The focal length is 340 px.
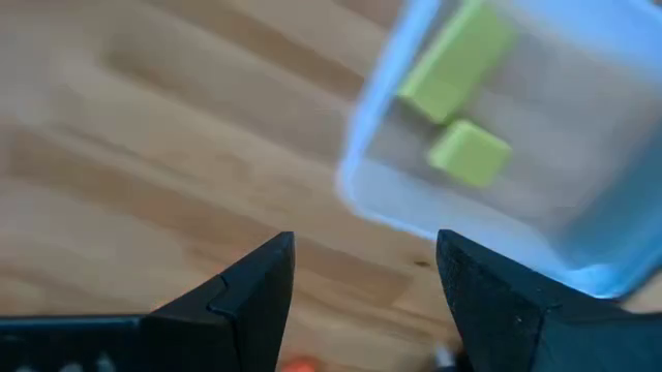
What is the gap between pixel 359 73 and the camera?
7.87 inches

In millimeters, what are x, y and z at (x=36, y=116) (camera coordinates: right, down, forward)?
(-178, -42, 197)

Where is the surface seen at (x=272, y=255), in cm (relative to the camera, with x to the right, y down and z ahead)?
(-1.6, 1.8, 8.6)

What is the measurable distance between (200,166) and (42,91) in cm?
9.4

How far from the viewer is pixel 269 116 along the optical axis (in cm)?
20.7

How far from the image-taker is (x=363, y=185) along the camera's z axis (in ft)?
0.761

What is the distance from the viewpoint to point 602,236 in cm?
26.4

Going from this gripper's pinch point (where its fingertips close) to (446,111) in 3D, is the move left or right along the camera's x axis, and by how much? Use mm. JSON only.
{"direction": "right", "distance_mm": 53}

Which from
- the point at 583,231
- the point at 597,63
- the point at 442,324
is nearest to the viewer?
the point at 597,63

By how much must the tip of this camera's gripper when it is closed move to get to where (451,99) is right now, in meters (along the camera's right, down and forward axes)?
(0.055, -0.069, 0.084)

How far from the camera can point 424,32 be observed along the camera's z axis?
7.55 inches

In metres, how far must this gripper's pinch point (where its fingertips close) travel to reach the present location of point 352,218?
0.134

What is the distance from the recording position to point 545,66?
8.05 inches

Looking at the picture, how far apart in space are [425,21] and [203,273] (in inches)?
9.05

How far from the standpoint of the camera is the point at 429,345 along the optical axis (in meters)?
0.308

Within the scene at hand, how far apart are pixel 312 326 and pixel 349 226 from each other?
103mm

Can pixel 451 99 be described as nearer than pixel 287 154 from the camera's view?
Yes

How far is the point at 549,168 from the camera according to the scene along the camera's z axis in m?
0.236

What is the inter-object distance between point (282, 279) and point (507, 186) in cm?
20.6

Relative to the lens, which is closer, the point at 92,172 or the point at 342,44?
the point at 342,44

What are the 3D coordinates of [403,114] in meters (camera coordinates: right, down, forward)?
(0.042, -0.046, 0.213)

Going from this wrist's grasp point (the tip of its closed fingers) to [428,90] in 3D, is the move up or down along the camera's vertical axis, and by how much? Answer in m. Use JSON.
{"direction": "up", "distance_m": 0.073}

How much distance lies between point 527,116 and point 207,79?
0.202 metres

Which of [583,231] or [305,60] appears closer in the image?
[305,60]

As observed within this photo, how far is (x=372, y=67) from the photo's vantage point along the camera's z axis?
19.9 centimetres

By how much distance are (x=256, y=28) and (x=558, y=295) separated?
0.185 m

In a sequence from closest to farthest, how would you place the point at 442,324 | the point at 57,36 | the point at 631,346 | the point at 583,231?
the point at 631,346 → the point at 57,36 → the point at 583,231 → the point at 442,324
